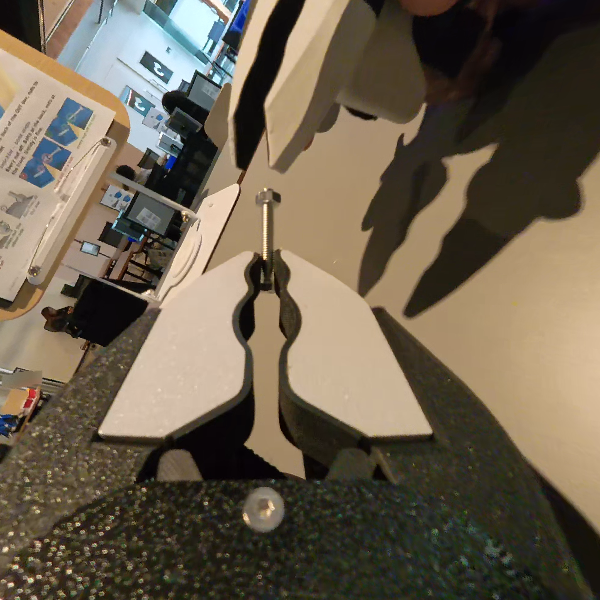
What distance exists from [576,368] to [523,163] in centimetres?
9.2

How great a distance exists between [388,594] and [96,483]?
0.153 ft

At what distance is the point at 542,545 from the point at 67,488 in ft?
0.246

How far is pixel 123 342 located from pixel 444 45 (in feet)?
0.518

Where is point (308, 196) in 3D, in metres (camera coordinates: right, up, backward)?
(0.006, 0.090, -0.284)

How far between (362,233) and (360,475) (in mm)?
173

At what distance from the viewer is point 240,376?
76 mm

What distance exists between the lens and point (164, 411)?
6.7 centimetres

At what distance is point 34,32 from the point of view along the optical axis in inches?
117.72

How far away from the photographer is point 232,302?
97 millimetres

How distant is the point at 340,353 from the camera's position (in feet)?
0.278

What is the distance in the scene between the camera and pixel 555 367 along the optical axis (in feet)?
0.392

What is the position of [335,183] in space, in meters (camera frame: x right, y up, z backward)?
(0.026, 0.093, -0.263)

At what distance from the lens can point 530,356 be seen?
0.412 ft

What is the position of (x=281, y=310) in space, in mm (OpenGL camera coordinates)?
(-6, -3, -103)

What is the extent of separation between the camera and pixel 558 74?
16.0cm

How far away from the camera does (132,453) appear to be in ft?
0.196

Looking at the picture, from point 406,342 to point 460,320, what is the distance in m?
0.069
